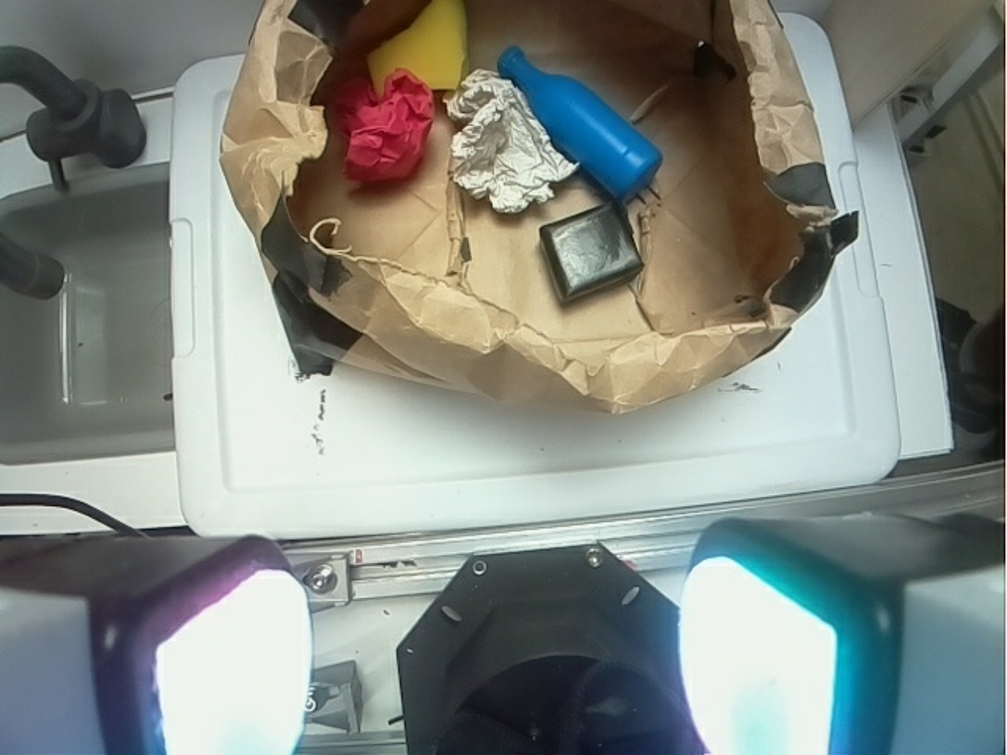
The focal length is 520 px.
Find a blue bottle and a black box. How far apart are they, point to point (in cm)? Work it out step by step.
Blue bottle: pixel (578, 121), depth ≈ 27.8 cm
Black box: pixel (590, 250), depth ≈ 27.9 cm
Difference across the image ≈ 7.1 cm
Depth difference = 27.9 − 27.8 = 0.1 cm
Distance = √(difference across the image² + depth difference²) = √(7.1² + 0.1²) = 7.1 cm
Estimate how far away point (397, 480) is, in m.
0.29
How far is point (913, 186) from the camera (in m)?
0.30
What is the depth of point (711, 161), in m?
0.29
